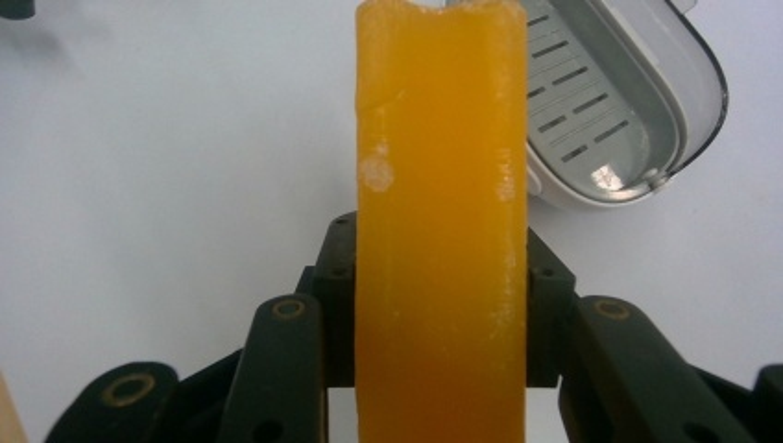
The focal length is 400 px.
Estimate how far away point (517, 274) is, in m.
0.070
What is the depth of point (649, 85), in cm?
18.3
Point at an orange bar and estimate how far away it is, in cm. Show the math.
Pixel: (442, 87)
Edges: (359, 221), (525, 221)
Apparent size = 525 - 359 = 166 px
Actual size ≈ 2.9 cm
Distance = focal length · actual size / apparent size = 400 · 2.9 / 166 = 7.0 cm
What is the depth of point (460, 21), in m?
0.068
